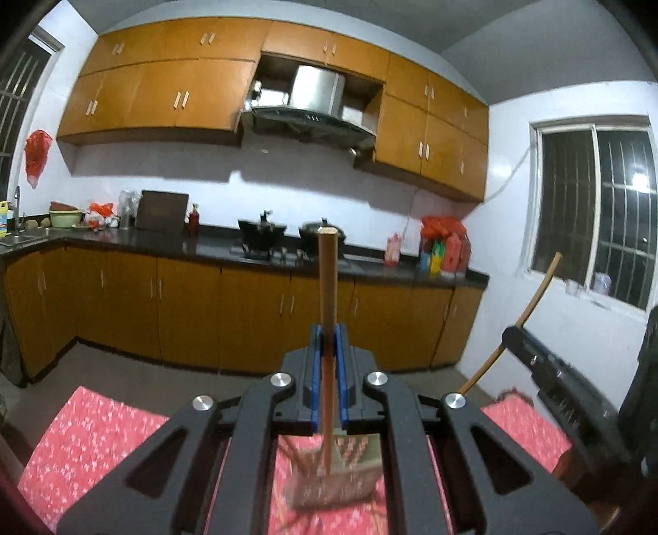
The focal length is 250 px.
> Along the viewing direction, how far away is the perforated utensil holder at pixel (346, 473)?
About 22.7 cm.
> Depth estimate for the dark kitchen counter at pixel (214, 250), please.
About 131.8 cm.
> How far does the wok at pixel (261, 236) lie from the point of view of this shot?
About 144.8 cm.
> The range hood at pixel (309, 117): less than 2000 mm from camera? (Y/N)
Y.
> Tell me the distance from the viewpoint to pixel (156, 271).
About 113.9 cm.
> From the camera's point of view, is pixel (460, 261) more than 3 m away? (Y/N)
N.
